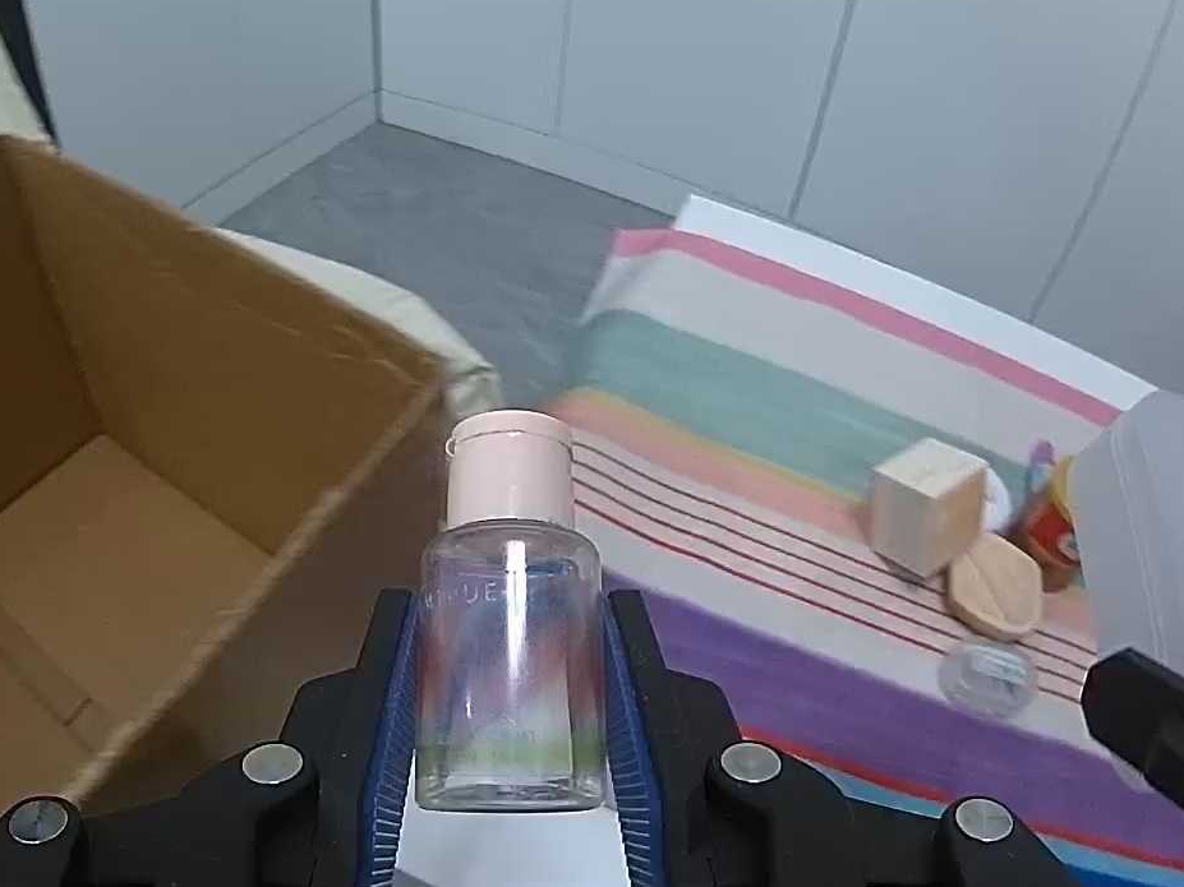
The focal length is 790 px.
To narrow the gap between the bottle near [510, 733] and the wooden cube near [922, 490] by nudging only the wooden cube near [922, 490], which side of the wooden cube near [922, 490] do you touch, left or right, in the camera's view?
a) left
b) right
b)
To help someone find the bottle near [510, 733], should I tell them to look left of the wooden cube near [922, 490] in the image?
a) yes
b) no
a)
